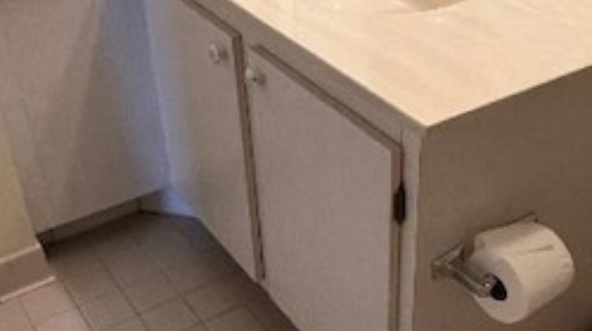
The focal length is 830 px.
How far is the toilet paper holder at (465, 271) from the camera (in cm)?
116.5
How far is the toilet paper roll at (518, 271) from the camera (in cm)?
113.7
